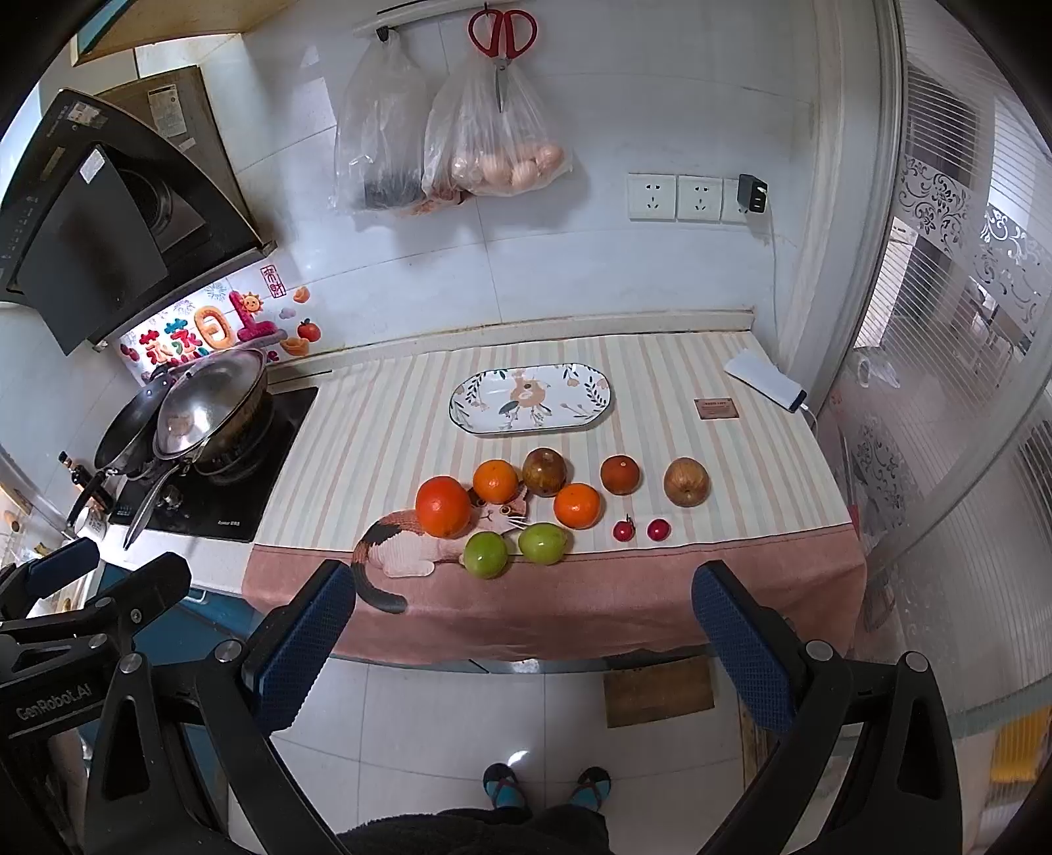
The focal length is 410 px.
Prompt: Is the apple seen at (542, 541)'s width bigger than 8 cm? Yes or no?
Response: no

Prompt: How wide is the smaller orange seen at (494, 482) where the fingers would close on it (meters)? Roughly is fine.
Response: 0.06 m

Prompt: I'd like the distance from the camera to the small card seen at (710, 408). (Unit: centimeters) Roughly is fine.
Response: 66 cm

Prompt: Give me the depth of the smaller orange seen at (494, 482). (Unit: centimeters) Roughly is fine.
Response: 57 cm

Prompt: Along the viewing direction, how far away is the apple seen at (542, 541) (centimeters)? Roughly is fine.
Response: 50 cm

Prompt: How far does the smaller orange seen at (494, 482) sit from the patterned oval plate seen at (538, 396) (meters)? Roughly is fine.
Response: 0.22 m

